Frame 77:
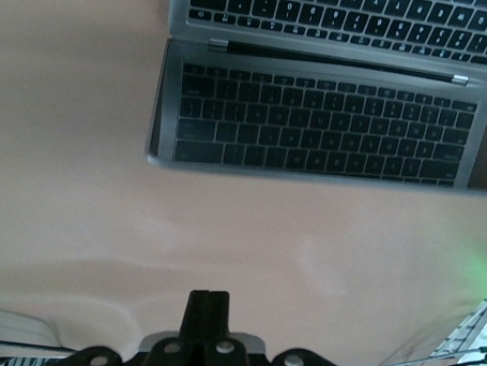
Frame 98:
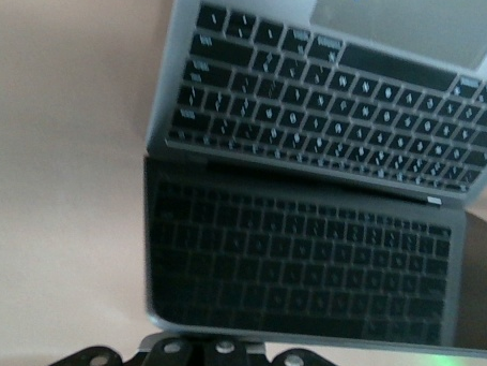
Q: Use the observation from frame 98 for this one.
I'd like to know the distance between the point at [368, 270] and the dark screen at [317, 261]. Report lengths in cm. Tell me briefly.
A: Just about 3.5 cm.
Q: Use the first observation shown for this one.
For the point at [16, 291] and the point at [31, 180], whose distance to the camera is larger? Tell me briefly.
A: Looks like the point at [16, 291].
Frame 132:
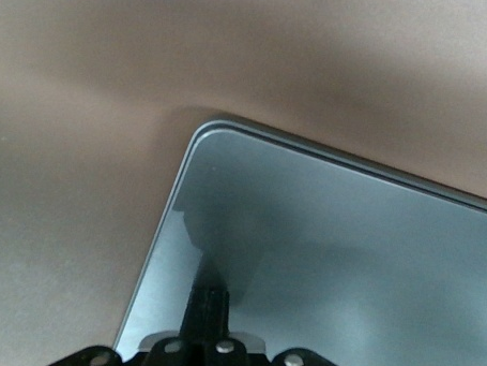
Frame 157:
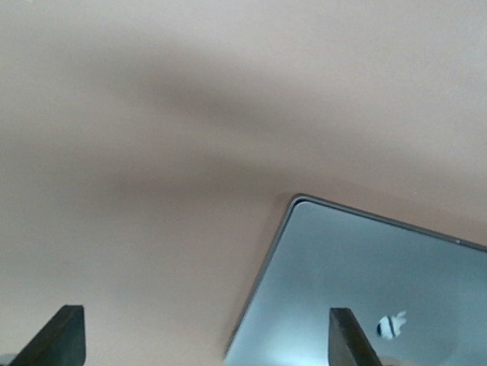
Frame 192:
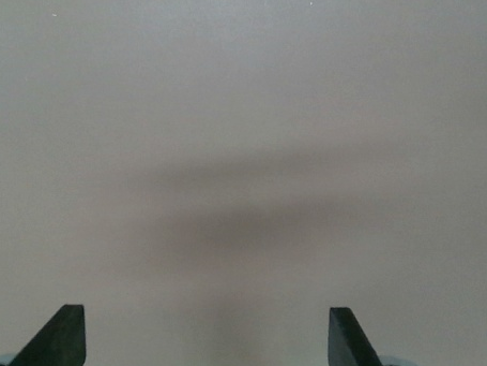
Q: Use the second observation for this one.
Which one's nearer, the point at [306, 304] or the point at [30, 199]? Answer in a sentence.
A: The point at [306, 304] is nearer the lens.
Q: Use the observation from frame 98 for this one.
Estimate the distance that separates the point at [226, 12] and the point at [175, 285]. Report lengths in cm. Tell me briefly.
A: Around 16.4 cm.
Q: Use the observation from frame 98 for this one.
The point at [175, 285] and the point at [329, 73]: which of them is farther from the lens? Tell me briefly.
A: The point at [329, 73].
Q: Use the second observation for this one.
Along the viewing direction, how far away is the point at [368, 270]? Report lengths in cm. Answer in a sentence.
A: That's 26.4 cm.
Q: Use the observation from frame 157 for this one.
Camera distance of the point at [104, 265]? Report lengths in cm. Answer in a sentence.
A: The point at [104, 265] sits about 38.5 cm away.
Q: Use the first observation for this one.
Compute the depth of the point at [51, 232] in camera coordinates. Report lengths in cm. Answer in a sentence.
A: I'd estimate 45.5 cm.
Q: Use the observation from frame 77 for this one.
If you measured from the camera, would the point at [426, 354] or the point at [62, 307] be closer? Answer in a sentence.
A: The point at [62, 307] is closer.
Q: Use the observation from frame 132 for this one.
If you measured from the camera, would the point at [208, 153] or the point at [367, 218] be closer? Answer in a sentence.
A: That's the point at [208, 153].
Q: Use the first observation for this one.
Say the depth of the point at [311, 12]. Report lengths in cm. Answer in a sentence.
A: The point at [311, 12] sits about 31.7 cm away.
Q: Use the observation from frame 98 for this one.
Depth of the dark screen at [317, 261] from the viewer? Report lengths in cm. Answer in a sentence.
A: It's roughly 25.6 cm from the lens.
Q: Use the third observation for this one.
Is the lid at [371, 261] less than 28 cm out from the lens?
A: yep
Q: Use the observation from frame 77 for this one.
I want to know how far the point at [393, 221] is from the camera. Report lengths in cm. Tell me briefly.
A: 50.0 cm from the camera.
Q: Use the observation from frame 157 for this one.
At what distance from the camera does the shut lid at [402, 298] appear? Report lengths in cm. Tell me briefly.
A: About 43.7 cm.
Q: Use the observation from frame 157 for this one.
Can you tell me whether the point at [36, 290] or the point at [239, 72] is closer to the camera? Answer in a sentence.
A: The closer one is the point at [239, 72].
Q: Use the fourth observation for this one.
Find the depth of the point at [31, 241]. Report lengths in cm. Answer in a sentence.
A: I'd estimate 36.5 cm.
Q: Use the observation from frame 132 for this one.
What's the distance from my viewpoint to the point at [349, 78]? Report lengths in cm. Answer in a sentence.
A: Its depth is about 13.1 cm.
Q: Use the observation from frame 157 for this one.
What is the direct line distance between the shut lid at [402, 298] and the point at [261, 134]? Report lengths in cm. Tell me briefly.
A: Looks like 23.4 cm.
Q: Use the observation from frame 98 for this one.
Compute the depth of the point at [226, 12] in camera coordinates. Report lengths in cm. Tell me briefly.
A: Somewhere near 25.0 cm.
